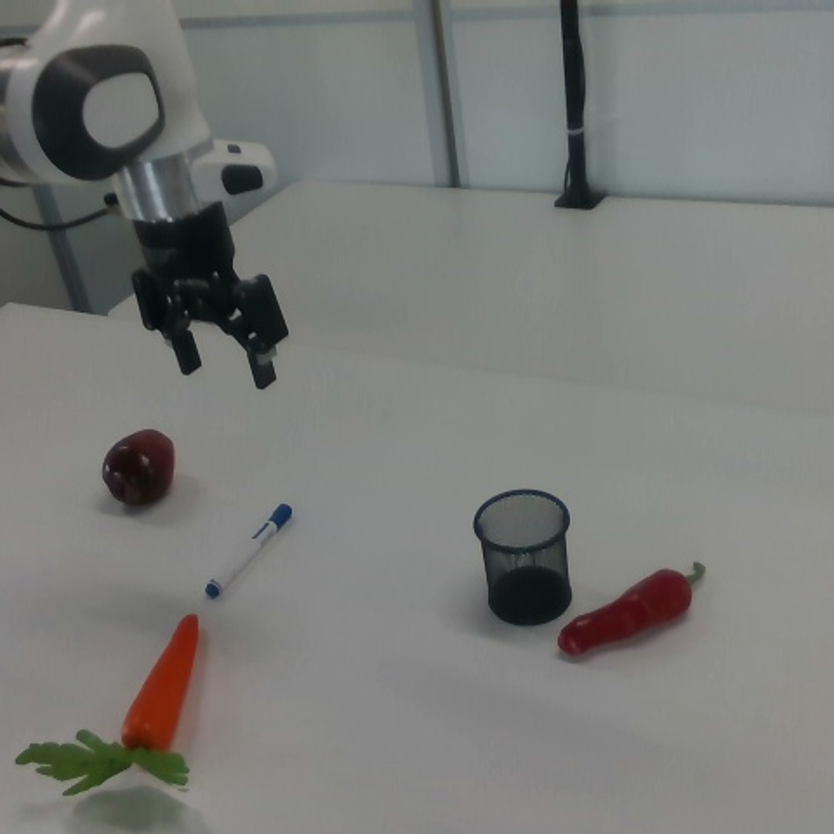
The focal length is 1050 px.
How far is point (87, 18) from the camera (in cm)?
75.2
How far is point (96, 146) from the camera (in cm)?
73.7
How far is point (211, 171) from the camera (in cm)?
84.1
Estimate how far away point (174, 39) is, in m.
0.803
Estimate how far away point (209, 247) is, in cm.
87.3
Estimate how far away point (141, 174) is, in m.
0.824
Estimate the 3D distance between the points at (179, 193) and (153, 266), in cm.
7.6
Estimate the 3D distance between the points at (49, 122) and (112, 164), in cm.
5.4
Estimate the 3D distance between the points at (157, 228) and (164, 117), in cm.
9.6
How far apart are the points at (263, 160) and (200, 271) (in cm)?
10.6
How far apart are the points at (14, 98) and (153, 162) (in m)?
0.123
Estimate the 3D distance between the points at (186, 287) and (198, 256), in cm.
5.2
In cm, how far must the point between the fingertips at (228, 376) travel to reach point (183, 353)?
4.9
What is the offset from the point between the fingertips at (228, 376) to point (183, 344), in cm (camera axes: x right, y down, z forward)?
-4.3, -2.9, 0.6
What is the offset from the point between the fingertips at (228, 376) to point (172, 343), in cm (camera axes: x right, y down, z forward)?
-5.1, -3.0, 0.0
